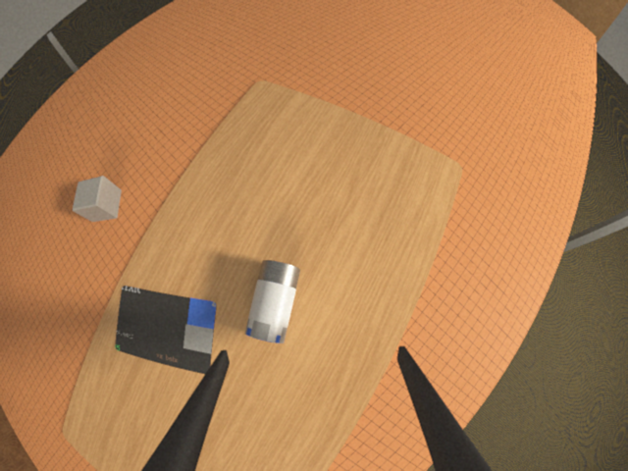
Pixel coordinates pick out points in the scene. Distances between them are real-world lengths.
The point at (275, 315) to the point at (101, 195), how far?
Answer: 7 in.
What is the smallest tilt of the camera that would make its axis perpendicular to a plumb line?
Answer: 73°.
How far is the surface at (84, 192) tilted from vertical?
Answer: 90°.
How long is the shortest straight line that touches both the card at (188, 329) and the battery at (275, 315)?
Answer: 1 in.
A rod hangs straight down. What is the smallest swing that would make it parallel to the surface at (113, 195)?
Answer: 0°.
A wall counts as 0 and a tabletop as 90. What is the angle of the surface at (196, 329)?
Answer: 90°.
